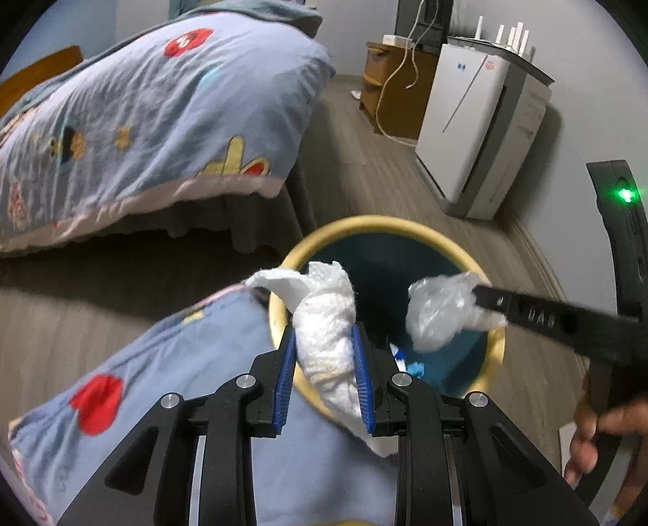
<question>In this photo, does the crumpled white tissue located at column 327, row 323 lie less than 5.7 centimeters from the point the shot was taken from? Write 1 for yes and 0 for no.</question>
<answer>0</answer>
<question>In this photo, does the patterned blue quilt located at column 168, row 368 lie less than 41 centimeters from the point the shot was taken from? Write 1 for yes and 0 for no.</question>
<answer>1</answer>
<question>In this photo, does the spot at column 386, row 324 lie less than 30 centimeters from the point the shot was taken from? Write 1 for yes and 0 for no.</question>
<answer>0</answer>
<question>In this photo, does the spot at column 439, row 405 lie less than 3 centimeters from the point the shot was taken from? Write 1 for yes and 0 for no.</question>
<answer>0</answer>
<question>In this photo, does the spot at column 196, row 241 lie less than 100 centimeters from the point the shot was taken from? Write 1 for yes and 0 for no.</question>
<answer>1</answer>
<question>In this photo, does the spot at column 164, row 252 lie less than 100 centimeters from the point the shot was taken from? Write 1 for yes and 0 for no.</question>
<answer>1</answer>
